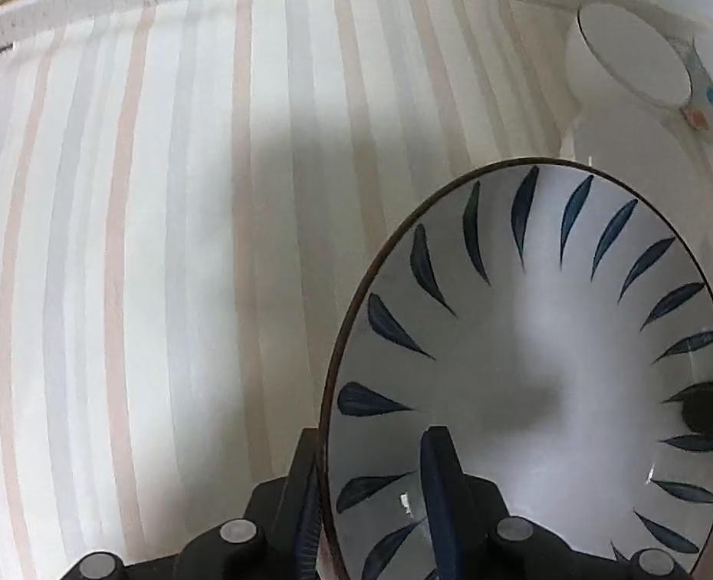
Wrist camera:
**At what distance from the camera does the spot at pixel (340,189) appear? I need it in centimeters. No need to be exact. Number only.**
29

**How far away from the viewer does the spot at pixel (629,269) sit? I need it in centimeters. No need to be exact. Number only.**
16

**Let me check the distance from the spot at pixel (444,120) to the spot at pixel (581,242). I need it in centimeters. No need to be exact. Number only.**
19

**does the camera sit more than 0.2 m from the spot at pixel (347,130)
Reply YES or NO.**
YES.

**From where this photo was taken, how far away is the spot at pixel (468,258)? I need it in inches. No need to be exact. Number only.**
6

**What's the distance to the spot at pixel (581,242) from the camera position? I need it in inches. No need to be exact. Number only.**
6

